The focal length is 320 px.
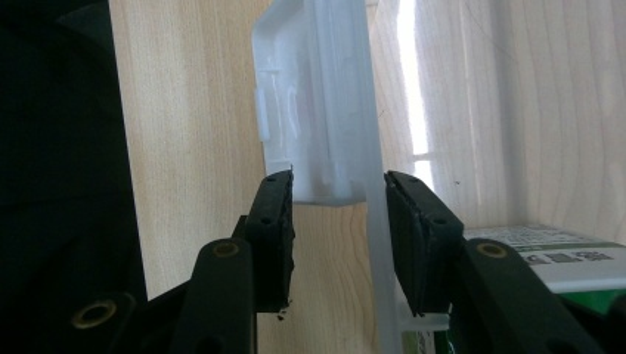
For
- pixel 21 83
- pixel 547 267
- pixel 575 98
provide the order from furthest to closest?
pixel 21 83 → pixel 575 98 → pixel 547 267

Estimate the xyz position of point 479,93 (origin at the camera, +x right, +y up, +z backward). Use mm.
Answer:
(85, 42, -163)

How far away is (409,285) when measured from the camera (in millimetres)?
81

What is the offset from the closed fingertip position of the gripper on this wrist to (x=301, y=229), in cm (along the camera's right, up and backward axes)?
(-1.4, -2.2, -6.1)

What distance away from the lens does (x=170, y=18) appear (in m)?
0.178

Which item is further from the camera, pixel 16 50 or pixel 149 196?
pixel 16 50

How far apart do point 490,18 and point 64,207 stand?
11.02 inches

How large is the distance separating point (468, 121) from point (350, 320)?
0.400 ft

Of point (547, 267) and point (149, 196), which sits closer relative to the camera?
point (547, 267)

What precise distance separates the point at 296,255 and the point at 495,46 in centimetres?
15.0

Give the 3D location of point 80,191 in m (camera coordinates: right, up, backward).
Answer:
(-0.158, -0.010, -0.217)

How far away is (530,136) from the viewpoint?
0.529 feet

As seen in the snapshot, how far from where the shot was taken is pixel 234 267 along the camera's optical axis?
0.212 feet

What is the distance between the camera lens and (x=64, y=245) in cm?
21.5

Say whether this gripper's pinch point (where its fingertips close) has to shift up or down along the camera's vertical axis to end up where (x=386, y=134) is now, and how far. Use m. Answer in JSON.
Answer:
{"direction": "up", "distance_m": 0.028}

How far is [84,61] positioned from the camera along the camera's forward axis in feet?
0.780

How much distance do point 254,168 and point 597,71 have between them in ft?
0.589

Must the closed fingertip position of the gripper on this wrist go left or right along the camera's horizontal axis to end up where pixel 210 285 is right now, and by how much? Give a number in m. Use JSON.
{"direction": "left", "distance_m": 0.028}

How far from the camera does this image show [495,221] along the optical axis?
0.164 m

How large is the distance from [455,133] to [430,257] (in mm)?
112

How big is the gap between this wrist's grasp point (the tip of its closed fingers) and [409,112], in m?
0.079

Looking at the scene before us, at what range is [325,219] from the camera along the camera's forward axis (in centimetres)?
17.2

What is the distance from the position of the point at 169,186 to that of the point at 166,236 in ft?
0.093

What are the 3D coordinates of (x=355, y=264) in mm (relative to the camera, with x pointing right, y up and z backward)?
(23, -47, -171)

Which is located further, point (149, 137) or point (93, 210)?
point (93, 210)

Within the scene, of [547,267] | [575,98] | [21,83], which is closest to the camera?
[547,267]

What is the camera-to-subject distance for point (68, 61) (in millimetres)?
230
